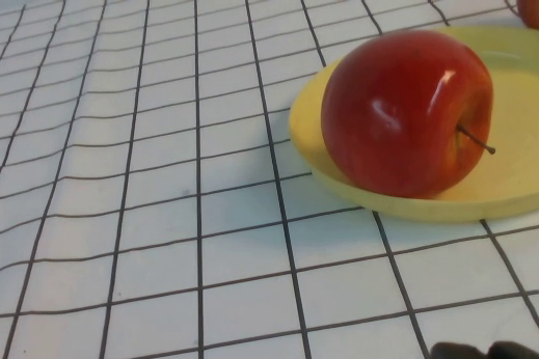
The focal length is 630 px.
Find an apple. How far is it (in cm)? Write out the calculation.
Pixel: (409, 98)
Endpoints: (321, 114), (490, 114)
Apparent size = 490 − 321 = 169 px
Physical size ≈ 8.3 cm
Depth = focal length × physical size / apparent size = 630 × 8.3 / 169 = 30.9 cm
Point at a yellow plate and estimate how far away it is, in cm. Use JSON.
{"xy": [527, 176], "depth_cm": 32.8}
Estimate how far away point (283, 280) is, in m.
0.31
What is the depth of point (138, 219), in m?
0.38
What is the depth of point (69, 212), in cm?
39.3
